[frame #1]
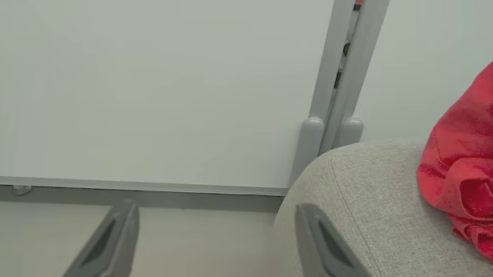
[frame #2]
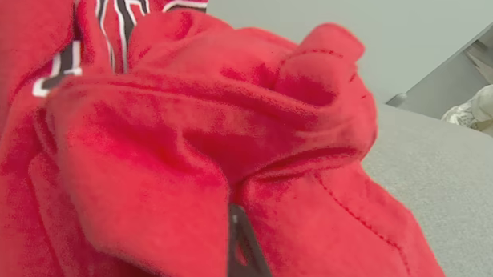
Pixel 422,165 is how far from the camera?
roughly 17.6 inches
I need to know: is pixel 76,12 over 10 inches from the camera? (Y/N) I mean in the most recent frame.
N
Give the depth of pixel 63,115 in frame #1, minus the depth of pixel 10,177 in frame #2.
23.4 inches
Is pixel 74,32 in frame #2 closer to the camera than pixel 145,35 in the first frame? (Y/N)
Y
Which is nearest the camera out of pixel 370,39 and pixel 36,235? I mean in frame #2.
pixel 36,235
